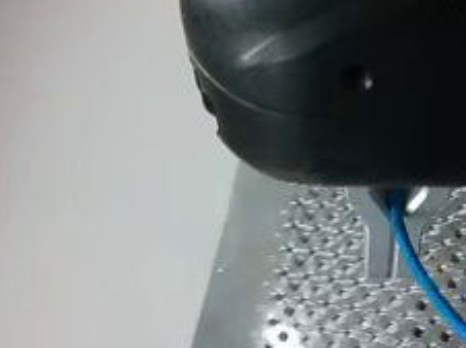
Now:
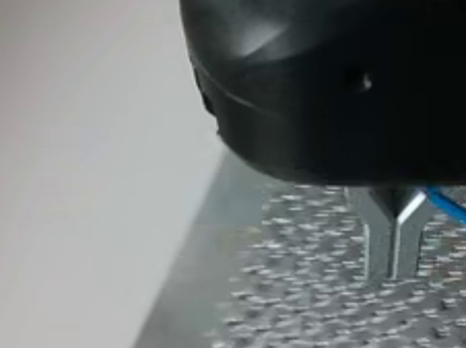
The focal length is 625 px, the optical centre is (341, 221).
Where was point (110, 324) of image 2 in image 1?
[165, 336]
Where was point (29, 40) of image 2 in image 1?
[33, 73]
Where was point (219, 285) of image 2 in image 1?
[254, 290]
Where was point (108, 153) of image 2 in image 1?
[130, 177]
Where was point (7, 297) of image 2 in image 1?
[70, 323]
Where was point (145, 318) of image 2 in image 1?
[195, 327]
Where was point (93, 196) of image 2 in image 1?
[126, 221]
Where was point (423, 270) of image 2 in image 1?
[431, 255]
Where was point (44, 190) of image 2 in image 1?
[80, 220]
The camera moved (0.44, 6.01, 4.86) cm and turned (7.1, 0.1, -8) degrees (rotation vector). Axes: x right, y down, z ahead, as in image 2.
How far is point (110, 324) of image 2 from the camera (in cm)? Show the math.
Match in image 1: (165, 336)
Lens distortion: small
Without the rotation = (165, 336) rotated by (-7.1, -0.1, 8) degrees = (139, 391)
Disparity in y = 391 - 324 = 67 px
Pixels from centre = 391 - 221 = 170 px
Depth = (focal length * move down - pixels from centre * move ahead) / disparity = (625 * 6.01 - 170 * 4.86) / 67 = (3756.25 - 826.2) / 67 = 2930.05 / 67 = 43.7 cm
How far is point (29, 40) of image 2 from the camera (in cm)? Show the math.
Match in image 1: (33, 73)
Lens distortion: small
Without the rotation = (33, 73) rotated by (-7.1, -0.1, 8) degrees = (57, 112)
Disparity in y = 112 - 40 = 72 px
Pixels from centre = 112 - 221 = -109 px
Depth = (focal length * move down - pixels from centre * move ahead) / disparity = (625 * 6.01 - (-109) * 4.86) / 72 = (3756.25 - (-529.74)) / 72 = 4285.99 / 72 = 59.5 cm
